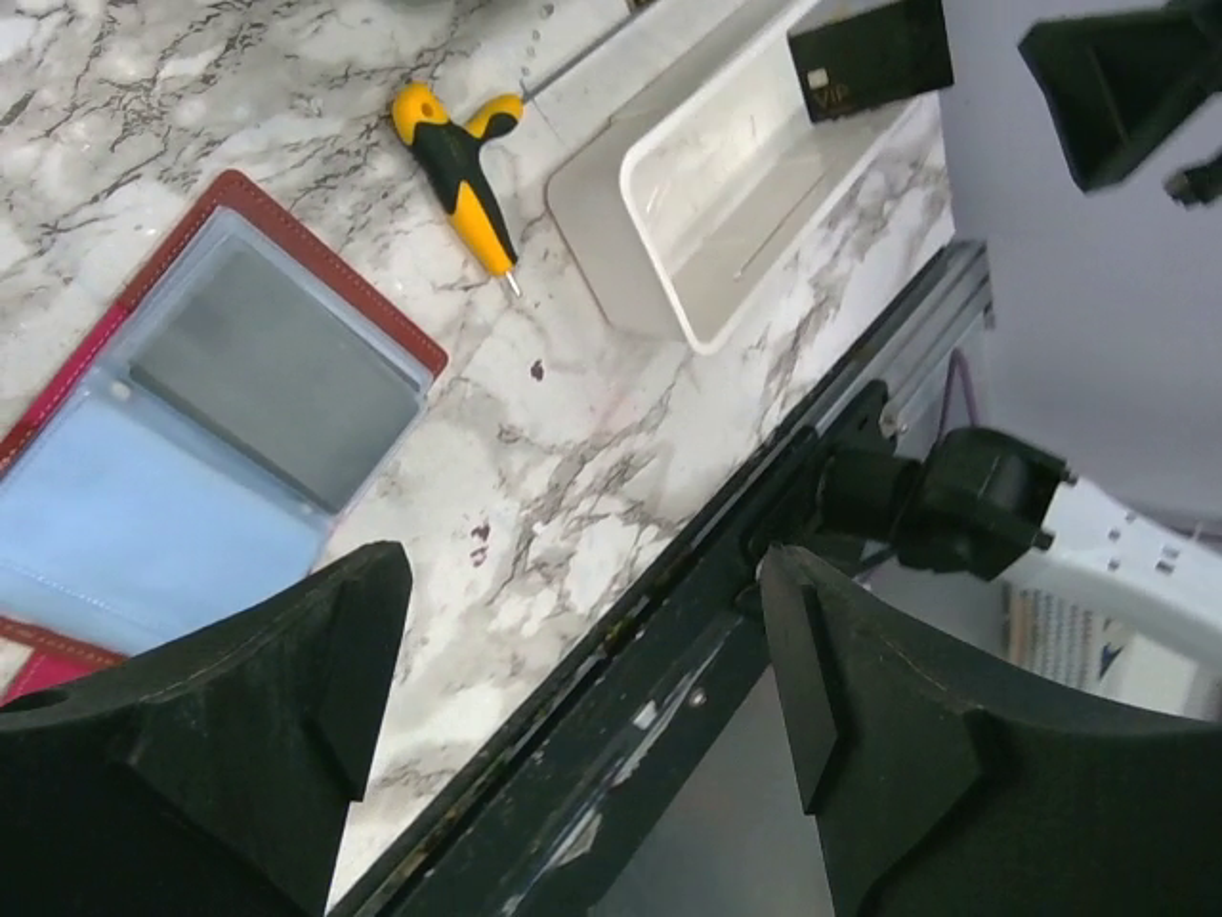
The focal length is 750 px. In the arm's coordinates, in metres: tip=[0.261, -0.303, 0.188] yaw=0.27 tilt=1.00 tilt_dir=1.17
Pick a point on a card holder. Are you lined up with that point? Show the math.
Card holder: pixel (180, 472)
Going straight down, the gripper lands at: (278, 471)
Error right in the picture: about -0.031 m
Error up in the picture: about 0.002 m
Picture right, in the arm's axes = (cos(yaw), sin(yaw)) = (cos(0.27), sin(0.27)) = (0.964, 0.267)
Picture up, in the arm's axes = (-sin(yaw), cos(yaw)) = (-0.267, 0.964)
Move = error right * picture right + error up * picture up = -0.031 * (0.964, 0.267) + 0.002 * (-0.267, 0.964) = (-0.030, -0.006) m
New position = tip + move = (0.261, -0.303) + (-0.030, -0.006) = (0.231, -0.309) m
Distance to move = sqrt((-0.030)^2 + (-0.006)^2) = 0.031 m
Lined up (within 0.02 m)? 0.031 >= 0.02, so no
